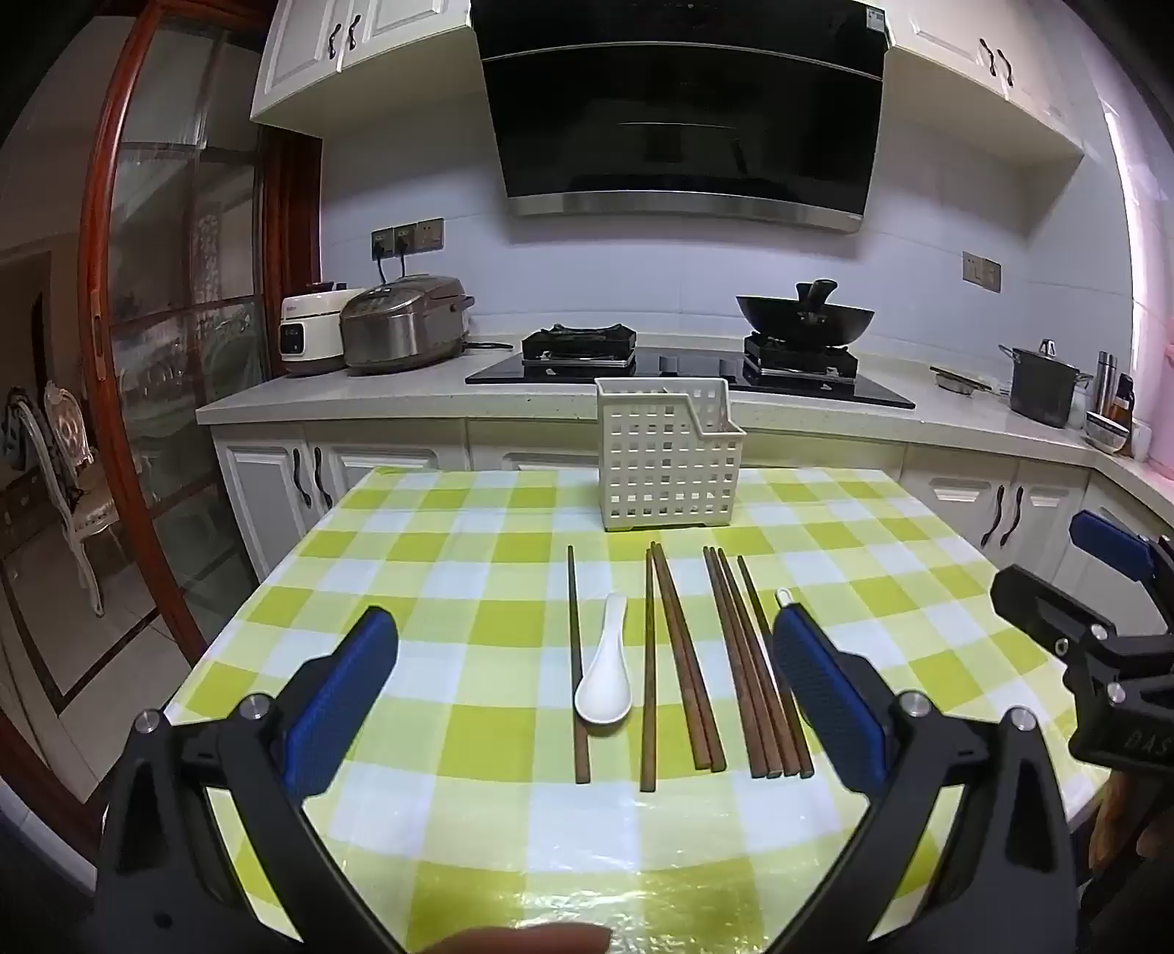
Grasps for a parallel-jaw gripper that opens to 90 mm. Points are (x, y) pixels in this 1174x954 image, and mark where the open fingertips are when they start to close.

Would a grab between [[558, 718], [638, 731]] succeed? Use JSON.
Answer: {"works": false, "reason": "off_balance"}

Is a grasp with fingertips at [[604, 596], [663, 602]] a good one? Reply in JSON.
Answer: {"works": false, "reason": "slips"}

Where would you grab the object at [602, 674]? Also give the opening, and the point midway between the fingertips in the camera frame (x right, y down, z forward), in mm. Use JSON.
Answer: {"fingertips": [[583, 656], [640, 663]], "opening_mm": 41, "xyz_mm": [19, 125, 303]}

